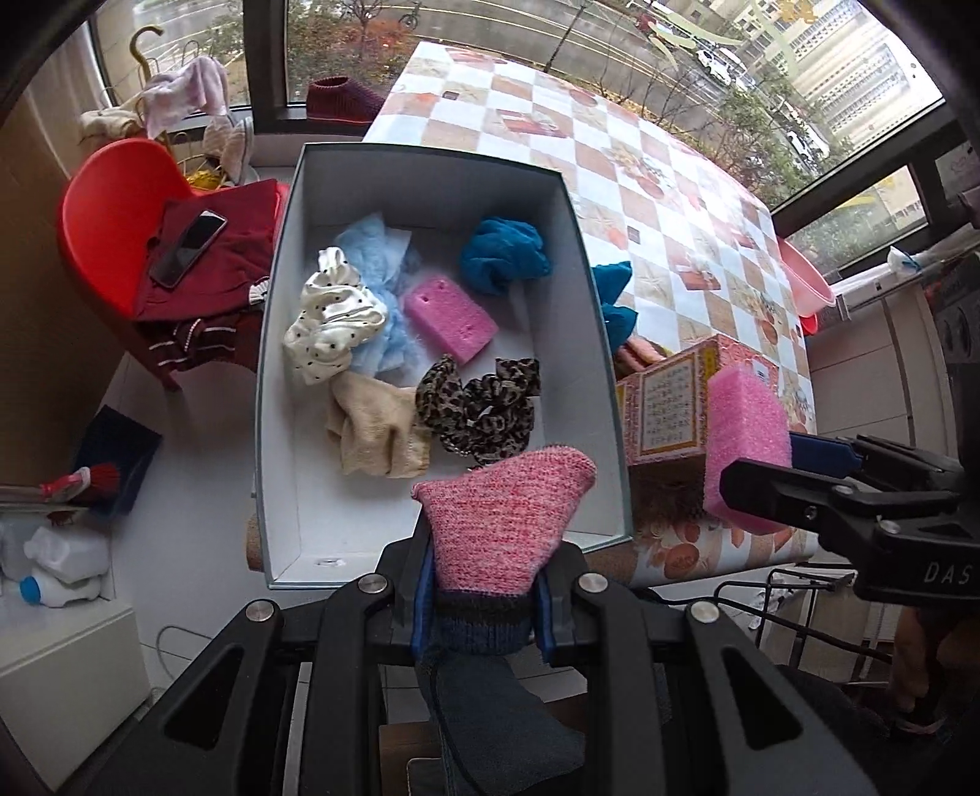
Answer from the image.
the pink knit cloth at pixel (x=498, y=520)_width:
0.038 m.
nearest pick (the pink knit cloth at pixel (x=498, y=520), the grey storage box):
The pink knit cloth.
